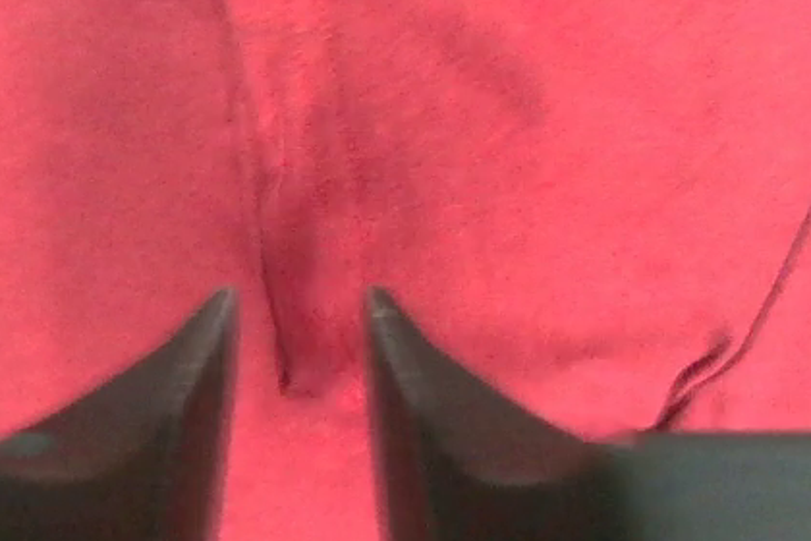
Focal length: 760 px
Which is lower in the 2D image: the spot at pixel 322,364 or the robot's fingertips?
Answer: the spot at pixel 322,364
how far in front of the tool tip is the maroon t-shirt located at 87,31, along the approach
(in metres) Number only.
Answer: 0.062
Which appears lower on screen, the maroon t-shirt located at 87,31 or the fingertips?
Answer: the fingertips
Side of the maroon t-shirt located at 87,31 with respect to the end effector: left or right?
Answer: left
